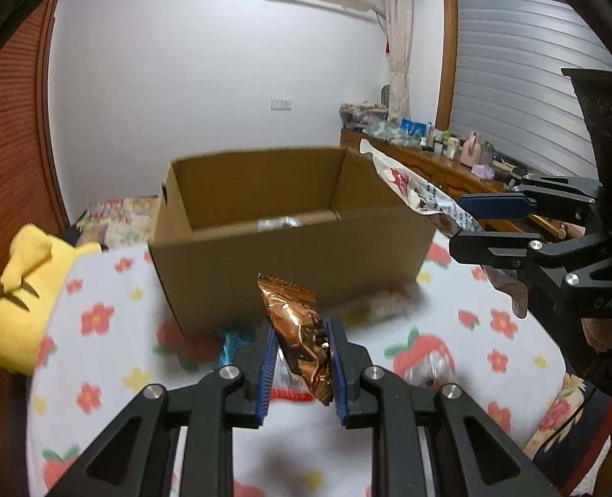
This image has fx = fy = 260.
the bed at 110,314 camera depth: 237 mm
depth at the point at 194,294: 196 mm
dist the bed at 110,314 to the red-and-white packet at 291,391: 234 mm
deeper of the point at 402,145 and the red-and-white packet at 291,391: the point at 402,145
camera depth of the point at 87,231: 806 mm
